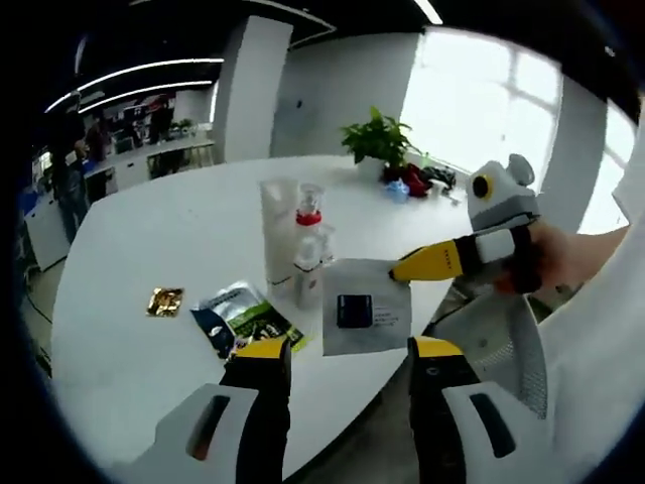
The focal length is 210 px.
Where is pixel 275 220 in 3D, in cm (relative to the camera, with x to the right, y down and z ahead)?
(-8.4, -3.5, 25.2)

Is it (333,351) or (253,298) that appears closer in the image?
(333,351)

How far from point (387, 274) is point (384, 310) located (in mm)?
25

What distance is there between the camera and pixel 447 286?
1.419ft

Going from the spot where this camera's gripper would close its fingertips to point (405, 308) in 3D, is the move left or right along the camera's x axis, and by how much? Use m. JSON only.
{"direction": "right", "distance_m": 0.046}

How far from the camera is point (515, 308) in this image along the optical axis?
0.197 meters

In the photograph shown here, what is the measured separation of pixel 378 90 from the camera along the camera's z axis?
2065mm

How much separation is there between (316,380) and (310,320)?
9.7 centimetres

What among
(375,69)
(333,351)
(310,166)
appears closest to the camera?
(333,351)

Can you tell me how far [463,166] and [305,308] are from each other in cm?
230.1

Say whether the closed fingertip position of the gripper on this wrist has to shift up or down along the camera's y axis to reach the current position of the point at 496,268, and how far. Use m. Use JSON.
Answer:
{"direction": "up", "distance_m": 0.032}

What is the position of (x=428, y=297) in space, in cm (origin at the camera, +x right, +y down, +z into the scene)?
(16.8, 9.8, 39.4)

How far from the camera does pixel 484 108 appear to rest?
1503mm

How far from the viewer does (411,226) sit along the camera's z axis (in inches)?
26.57

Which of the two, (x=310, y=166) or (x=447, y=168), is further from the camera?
(x=447, y=168)

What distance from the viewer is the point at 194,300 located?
0.273 meters

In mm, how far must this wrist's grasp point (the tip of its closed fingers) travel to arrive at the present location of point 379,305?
32

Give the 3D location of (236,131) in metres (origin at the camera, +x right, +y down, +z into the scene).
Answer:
(-1.342, -1.458, 2.125)

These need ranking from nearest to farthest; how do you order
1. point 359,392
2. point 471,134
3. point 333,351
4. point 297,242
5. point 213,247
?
1. point 333,351
2. point 359,392
3. point 297,242
4. point 213,247
5. point 471,134

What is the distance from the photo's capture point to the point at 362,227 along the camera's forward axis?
0.593 meters

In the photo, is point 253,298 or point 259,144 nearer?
point 253,298

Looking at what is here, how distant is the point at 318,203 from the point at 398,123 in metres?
0.942

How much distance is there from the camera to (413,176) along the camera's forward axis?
966 mm

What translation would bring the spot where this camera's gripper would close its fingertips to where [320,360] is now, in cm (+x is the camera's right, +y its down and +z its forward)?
(-2.7, 9.5, 12.7)

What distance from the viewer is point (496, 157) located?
165.0 centimetres

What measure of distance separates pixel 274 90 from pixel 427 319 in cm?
305.7

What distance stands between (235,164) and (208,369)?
1.065 m
